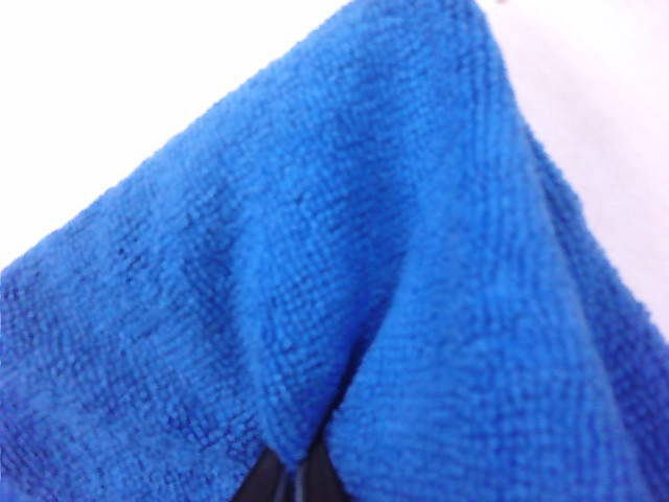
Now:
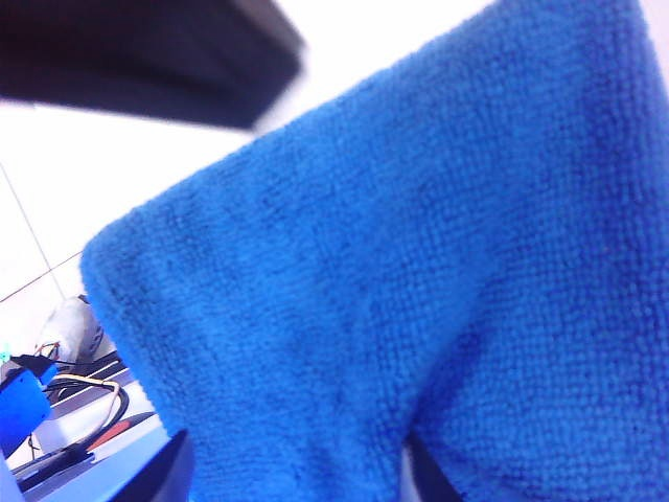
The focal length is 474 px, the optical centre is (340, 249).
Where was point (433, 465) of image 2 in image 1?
on the gripper
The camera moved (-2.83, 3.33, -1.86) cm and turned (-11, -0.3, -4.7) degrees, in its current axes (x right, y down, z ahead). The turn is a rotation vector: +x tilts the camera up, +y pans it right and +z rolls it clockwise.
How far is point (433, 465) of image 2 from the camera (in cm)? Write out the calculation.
Match in image 1: it moves with the camera, so can't triangulate
Depth ~ 8.6 cm
